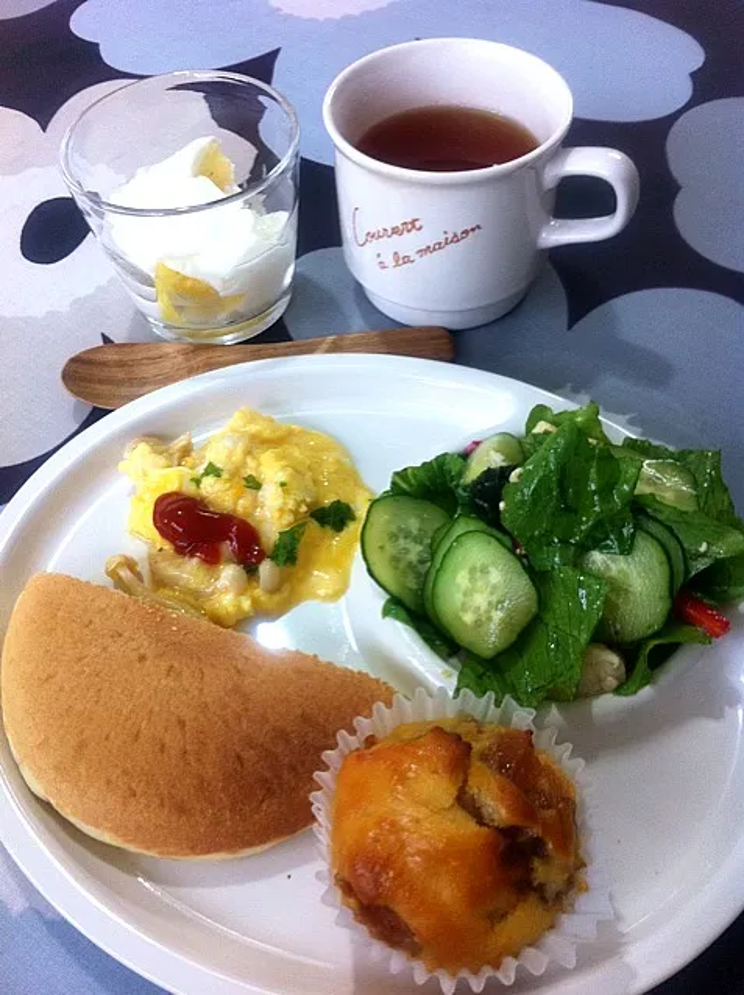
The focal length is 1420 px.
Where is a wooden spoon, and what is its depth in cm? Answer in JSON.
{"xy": [187, 361], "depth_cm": 49.1}
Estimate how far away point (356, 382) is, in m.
0.48
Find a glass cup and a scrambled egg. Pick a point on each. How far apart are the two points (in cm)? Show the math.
Glass cup: at (192, 198), depth ≈ 48.7 cm
Scrambled egg: at (261, 502), depth ≈ 45.4 cm
Offset in the image plane ≈ 10.8 cm
Depth offset = 48.7 − 45.4 = 3.3 cm
Total distance = √(offset in the image plane² + depth offset²) = √(10.8² + 3.3²) = 11.3 cm
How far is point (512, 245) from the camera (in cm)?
46.6
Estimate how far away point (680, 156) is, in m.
0.57
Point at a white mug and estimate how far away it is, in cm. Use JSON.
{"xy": [470, 209], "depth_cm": 44.6}
